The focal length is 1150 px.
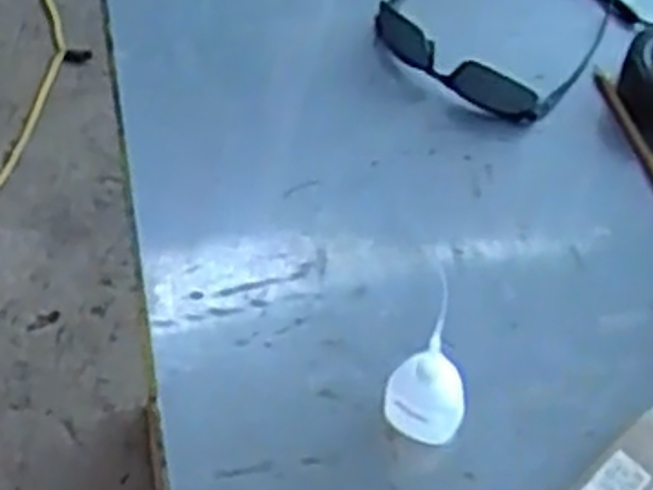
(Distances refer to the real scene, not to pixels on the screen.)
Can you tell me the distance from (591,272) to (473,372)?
0.11m

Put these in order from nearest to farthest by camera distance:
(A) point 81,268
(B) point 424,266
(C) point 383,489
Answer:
1. (C) point 383,489
2. (B) point 424,266
3. (A) point 81,268

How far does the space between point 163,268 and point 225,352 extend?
0.227ft

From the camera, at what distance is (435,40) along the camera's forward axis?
81.0 cm

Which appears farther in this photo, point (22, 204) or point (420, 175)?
point (22, 204)

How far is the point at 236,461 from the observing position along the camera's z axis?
2.199 feet

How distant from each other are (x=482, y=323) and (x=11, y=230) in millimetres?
1060

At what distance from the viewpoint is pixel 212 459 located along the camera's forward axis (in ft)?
2.20

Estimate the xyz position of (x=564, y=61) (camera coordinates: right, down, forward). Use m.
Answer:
(0.175, -0.136, 0.835)

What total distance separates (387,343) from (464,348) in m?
0.05

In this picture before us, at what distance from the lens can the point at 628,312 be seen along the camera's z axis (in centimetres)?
72.2

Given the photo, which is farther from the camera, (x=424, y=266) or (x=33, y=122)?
(x=33, y=122)

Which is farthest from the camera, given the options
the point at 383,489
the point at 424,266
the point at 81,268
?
the point at 81,268

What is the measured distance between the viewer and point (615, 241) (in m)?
0.76

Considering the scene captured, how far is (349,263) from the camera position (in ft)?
2.42

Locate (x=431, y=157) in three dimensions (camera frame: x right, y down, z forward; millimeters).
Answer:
(72, -60, 783)

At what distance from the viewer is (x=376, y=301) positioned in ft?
2.37

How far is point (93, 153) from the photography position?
166.5 centimetres

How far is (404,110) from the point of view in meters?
0.79

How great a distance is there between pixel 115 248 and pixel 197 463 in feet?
3.10

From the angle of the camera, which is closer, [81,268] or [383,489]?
[383,489]

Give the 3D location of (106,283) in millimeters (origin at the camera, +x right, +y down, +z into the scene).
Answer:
(-294, 51, 1575)

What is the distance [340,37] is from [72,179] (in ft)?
3.06
